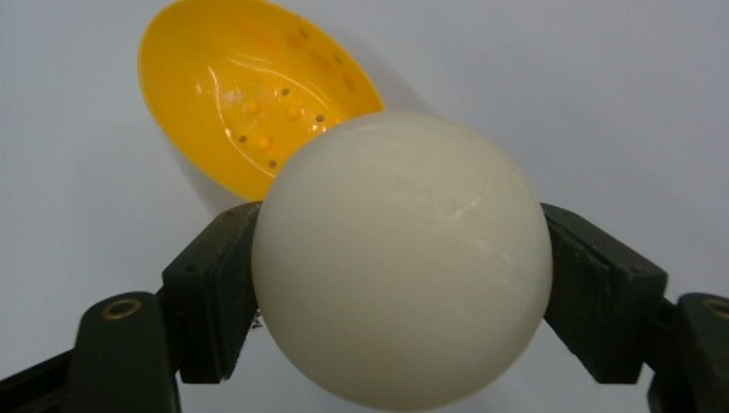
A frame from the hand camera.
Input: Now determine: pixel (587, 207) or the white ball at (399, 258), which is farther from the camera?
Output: Pixel (587, 207)
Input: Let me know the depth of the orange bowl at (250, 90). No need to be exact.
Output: 184 mm
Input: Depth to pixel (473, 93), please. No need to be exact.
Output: 207 mm
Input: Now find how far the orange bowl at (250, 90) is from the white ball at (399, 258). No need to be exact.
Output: 143 mm
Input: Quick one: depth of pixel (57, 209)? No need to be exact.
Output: 205 mm
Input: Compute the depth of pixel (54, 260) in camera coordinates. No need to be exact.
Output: 197 mm
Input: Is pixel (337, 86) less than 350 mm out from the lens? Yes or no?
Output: Yes
